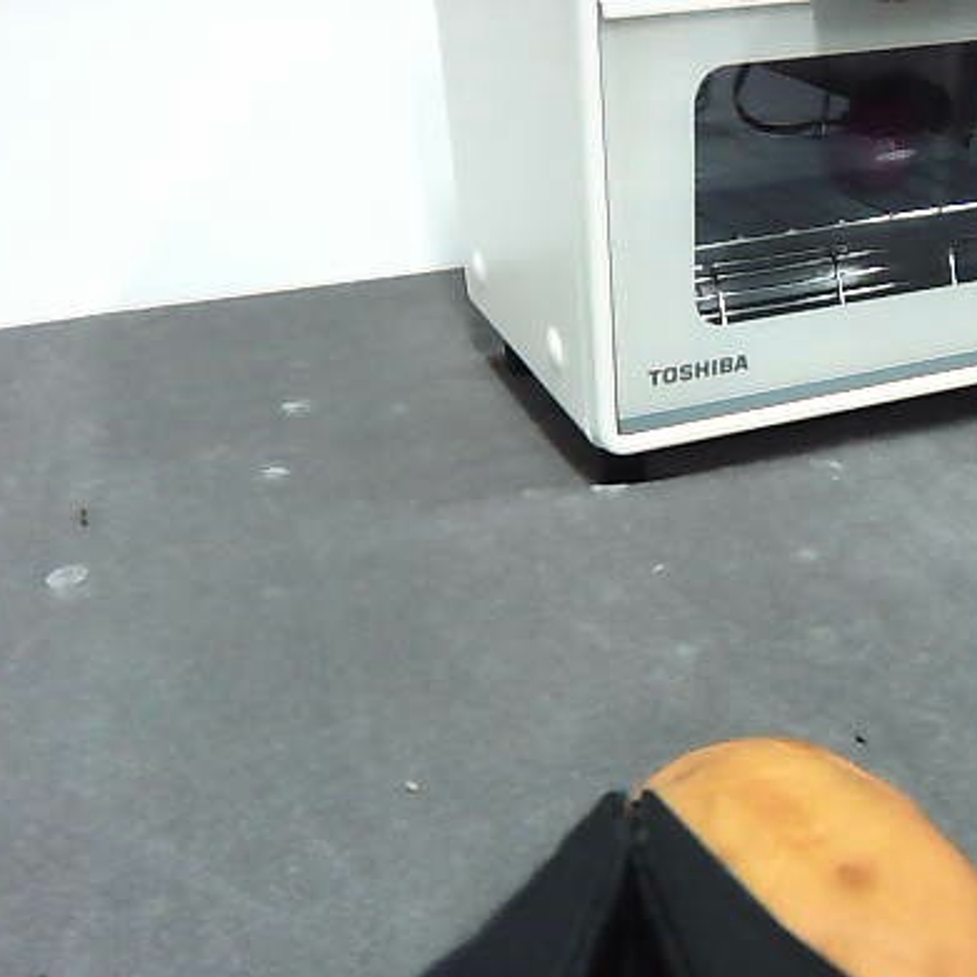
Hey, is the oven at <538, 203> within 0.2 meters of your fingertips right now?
nope
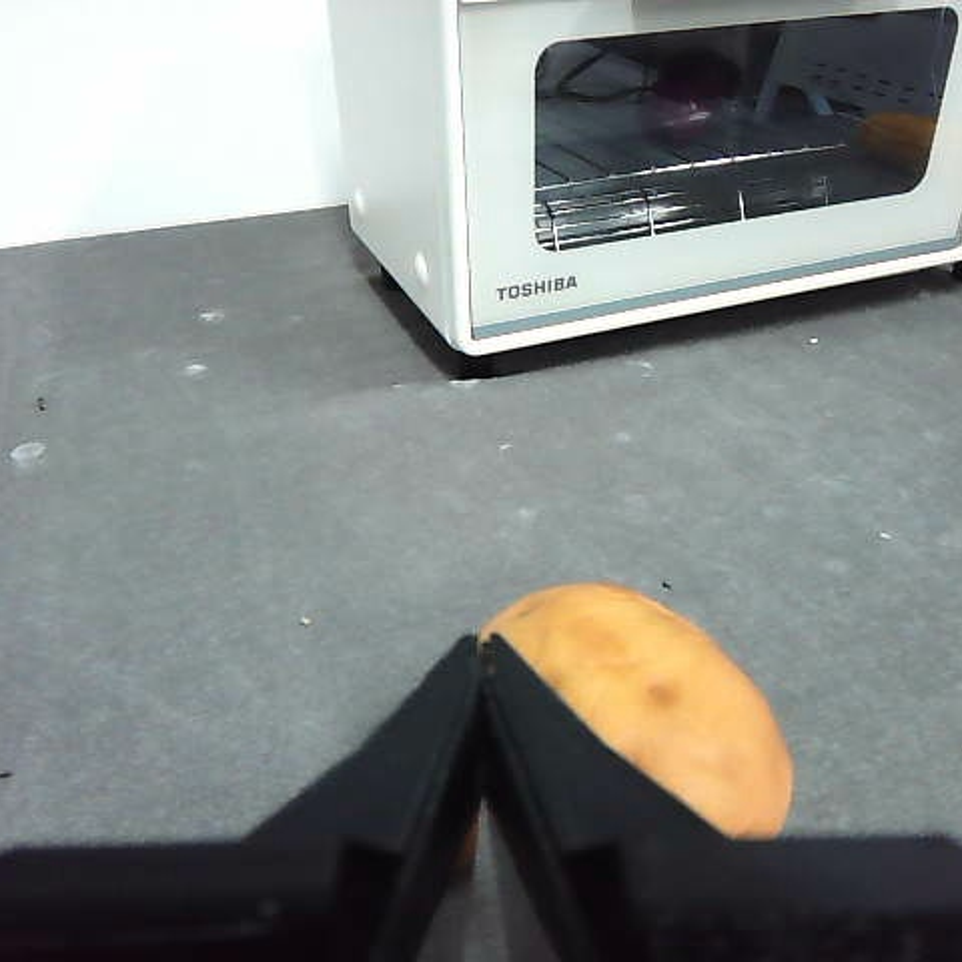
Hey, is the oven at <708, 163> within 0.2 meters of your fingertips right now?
nope
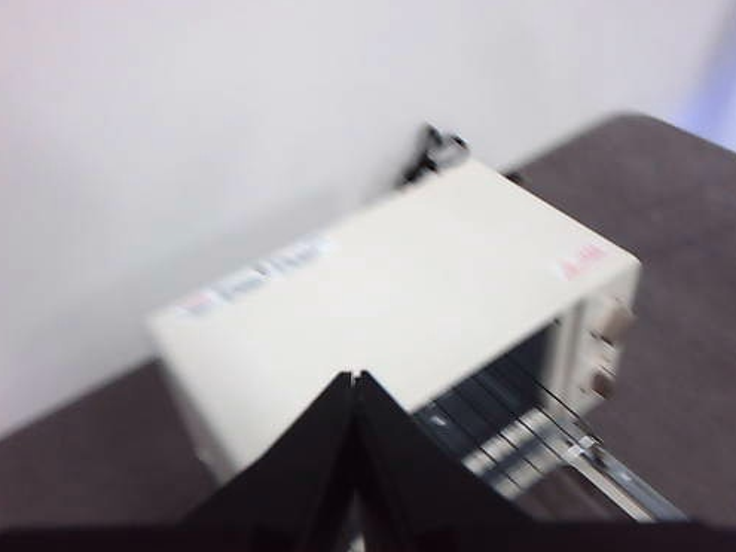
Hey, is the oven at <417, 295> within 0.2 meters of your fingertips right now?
nope
